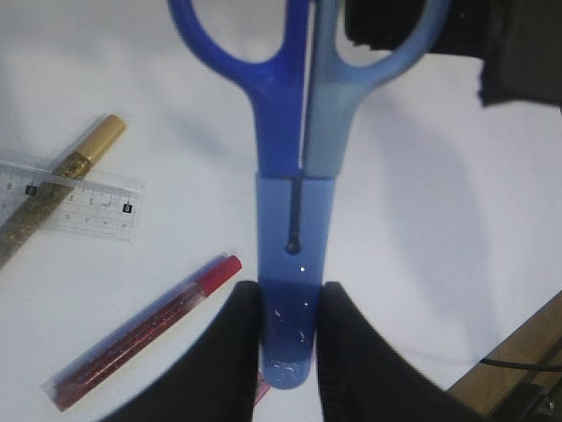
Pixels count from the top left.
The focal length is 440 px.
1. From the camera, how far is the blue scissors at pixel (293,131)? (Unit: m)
0.090
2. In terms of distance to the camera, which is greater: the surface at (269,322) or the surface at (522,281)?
surface at (522,281)
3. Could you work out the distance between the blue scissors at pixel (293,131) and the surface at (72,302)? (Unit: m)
0.214
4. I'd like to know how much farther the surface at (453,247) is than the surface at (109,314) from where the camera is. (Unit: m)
0.184
